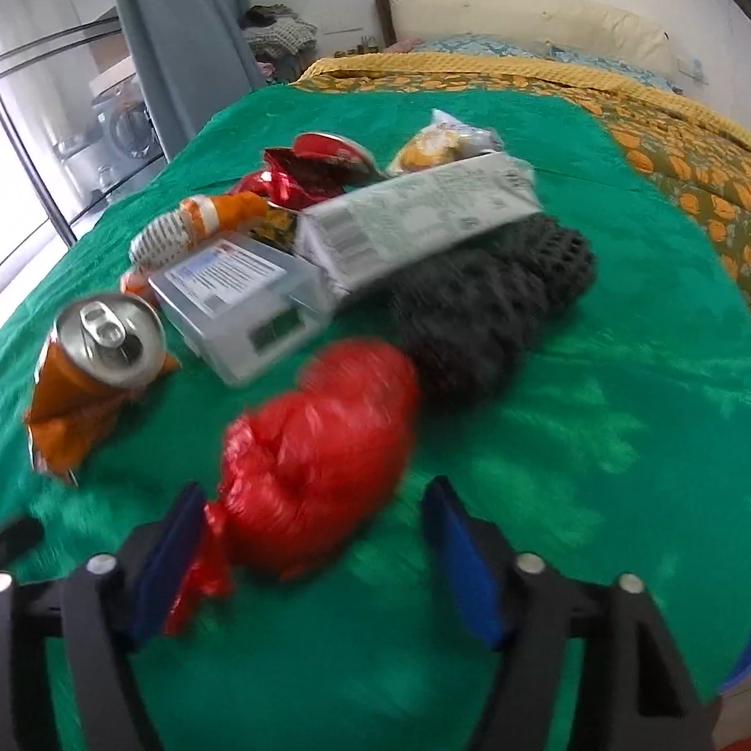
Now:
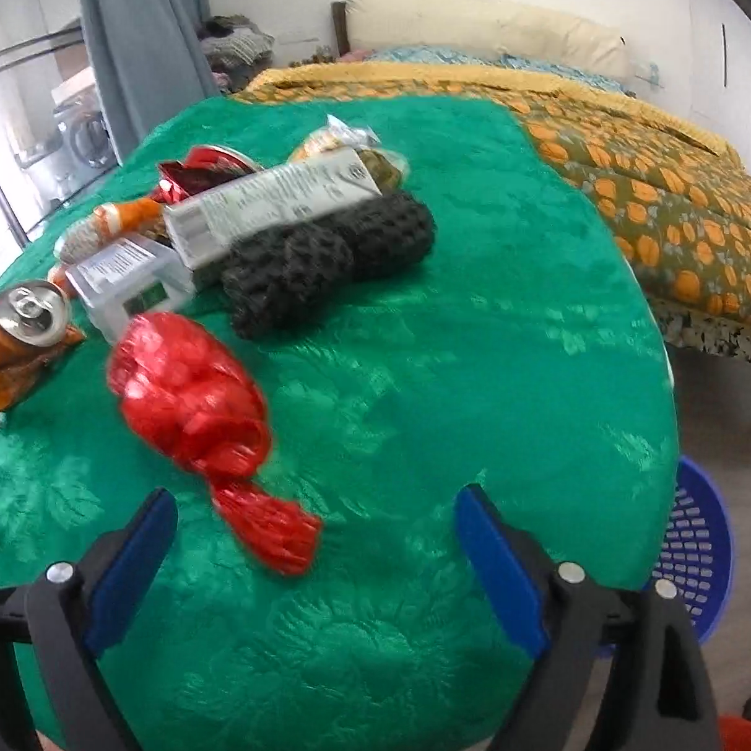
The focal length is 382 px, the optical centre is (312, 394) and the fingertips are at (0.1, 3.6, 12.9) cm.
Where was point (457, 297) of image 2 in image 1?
[628, 347]
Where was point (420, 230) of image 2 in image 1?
[588, 264]
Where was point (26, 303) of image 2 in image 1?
[104, 325]
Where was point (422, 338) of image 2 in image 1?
[610, 398]
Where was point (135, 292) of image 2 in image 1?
[265, 318]
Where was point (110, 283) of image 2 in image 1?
[225, 303]
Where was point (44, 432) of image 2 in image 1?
[142, 498]
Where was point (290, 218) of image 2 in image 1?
[458, 231]
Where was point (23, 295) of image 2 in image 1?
[99, 312]
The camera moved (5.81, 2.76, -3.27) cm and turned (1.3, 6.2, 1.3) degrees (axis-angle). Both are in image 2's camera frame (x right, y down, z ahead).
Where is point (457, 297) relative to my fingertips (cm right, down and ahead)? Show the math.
Same point in image 1: (628, 347)
Lens distortion: too large to triangulate
Depth ~ 17.9 cm
Right of the camera ~ 7.4 cm
Down from the camera ~ -4.9 cm
From the fingertips = (right, down, depth) - fingertips = (7.4, -4.9, 17.9) - (0.1, 3.6, 12.9) = (7.3, -8.5, 5.0) cm
Between the fingers? no
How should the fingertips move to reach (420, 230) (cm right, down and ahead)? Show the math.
Same point in image 1: (588, 264)
Lens distortion: too large to triangulate
Depth ~ 17.7 cm
Right of the camera ~ 5.5 cm
Down from the camera ~ -8.5 cm
From the fingertips = (right, down, depth) - fingertips = (5.5, -8.5, 17.7) - (0.1, 3.6, 12.9) = (5.4, -12.1, 4.8) cm
Between the fingers? no
